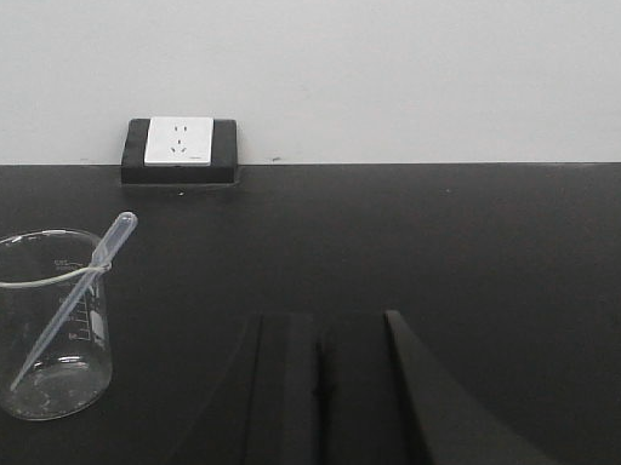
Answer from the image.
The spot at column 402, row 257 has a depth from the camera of 23.6 in.
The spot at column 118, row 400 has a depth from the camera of 15.6 in.
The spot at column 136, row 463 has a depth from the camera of 13.7 in.
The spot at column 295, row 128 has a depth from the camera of 34.4 in.
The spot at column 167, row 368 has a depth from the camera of 16.9 in.
